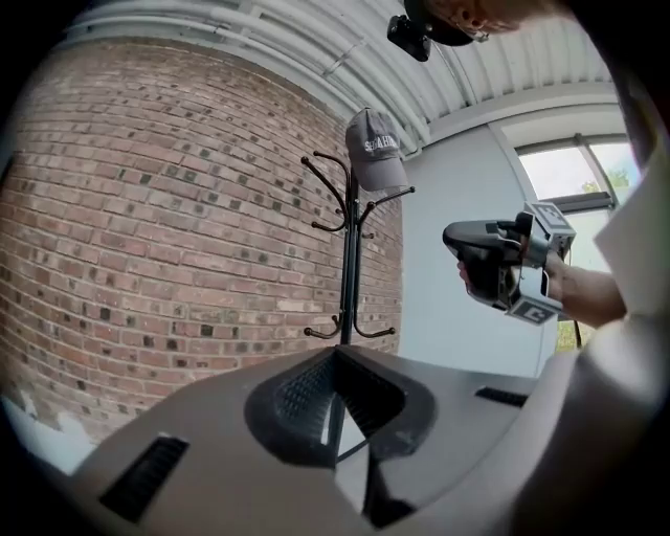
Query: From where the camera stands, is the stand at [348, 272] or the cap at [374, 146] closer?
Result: the cap
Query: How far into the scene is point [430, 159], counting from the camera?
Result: 1.338 m
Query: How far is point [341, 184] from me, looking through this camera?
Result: 0.941 m
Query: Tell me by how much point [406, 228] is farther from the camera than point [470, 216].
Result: 0.378 m
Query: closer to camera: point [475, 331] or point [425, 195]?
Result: point [475, 331]
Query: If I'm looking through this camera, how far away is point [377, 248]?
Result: 1.133 m
